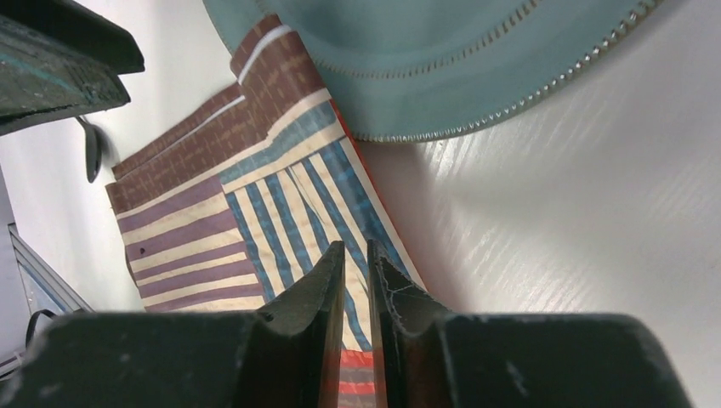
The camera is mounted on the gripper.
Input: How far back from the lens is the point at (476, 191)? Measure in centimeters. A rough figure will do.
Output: approx. 16 centimeters
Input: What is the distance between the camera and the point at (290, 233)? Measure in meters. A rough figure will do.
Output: approx. 0.23 meters
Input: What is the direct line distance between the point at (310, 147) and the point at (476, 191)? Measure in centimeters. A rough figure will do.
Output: approx. 8 centimeters
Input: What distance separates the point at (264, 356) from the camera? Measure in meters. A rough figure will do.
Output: approx. 0.04 meters
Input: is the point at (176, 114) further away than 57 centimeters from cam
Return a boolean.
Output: false
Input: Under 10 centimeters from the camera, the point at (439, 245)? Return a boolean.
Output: false
